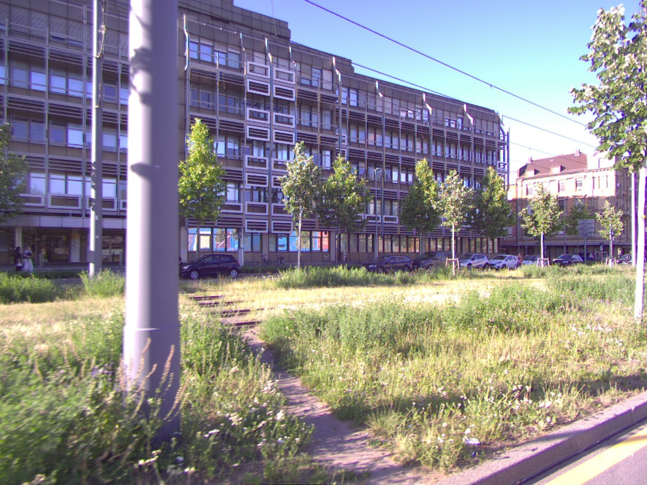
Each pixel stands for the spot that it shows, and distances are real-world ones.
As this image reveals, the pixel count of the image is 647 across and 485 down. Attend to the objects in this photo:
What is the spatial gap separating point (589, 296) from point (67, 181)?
35.0m

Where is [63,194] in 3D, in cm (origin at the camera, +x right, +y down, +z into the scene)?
(-2080, -370, 3088)

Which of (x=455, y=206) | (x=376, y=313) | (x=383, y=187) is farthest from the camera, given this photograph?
(x=383, y=187)

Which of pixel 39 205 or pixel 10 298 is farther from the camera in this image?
pixel 39 205

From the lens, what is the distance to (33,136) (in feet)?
95.7

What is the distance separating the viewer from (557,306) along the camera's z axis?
8.93m

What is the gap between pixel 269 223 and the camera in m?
36.3

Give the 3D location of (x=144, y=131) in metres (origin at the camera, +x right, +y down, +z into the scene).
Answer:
(-1.21, -0.72, 2.63)

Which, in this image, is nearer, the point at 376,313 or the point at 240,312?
the point at 376,313

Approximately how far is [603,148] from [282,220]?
3170 centimetres

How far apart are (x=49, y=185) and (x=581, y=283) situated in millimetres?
35137

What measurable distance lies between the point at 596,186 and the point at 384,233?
164ft

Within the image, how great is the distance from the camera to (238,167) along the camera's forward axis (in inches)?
1388

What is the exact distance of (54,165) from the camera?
29862 mm

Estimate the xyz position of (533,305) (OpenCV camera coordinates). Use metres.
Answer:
(4.29, 1.24, 8.37)

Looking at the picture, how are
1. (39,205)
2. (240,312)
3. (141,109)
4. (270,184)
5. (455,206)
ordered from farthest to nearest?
(270,184), (39,205), (455,206), (240,312), (141,109)

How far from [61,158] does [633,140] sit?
34634 millimetres

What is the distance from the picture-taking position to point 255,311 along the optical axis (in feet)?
26.1

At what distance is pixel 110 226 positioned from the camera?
30.1 m

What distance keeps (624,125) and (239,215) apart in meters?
31.6

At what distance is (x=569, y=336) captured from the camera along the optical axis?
622 cm

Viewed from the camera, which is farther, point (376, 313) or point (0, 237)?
point (0, 237)

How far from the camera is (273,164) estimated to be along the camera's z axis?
37.9 m
